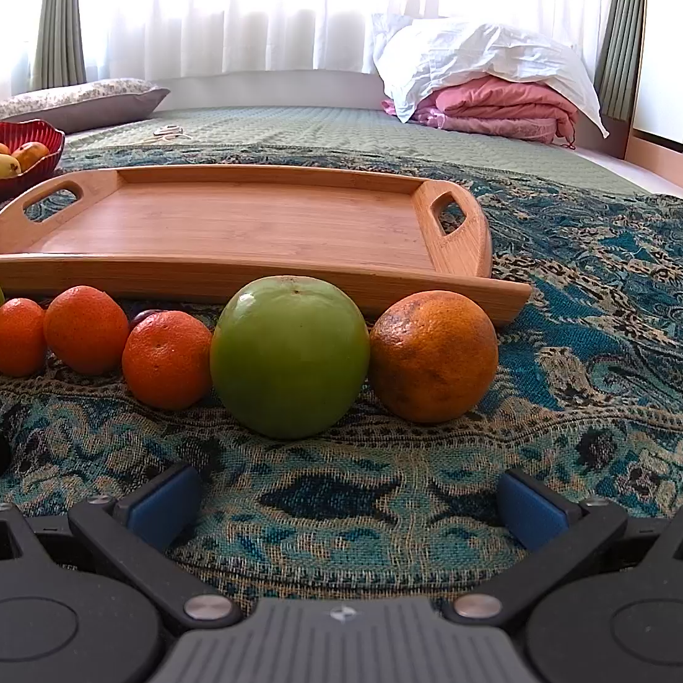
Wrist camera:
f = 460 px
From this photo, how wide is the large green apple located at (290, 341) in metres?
0.054
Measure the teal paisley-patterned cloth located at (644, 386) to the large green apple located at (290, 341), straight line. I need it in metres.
0.177
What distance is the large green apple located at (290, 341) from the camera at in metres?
0.145
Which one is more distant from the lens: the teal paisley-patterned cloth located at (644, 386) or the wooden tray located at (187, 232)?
wooden tray
